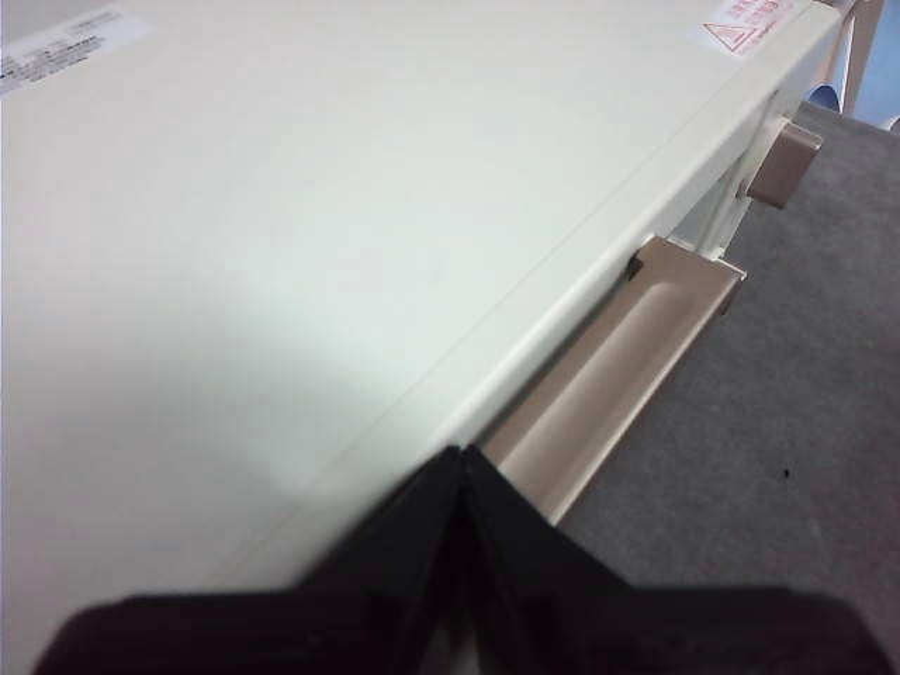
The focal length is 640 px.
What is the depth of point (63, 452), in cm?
12.6
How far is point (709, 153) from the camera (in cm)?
19.1
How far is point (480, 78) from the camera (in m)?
0.205
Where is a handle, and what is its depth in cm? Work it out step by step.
Location: (612, 371)
Endpoints: (575, 343), (648, 399)
Apparent size = √((648 - 575)² + (399 - 343)²) = 92 px
Physical size ≈ 2.3 cm
Depth = focal length × physical size / apparent size = 640 × 2.3 / 92 = 16.0 cm
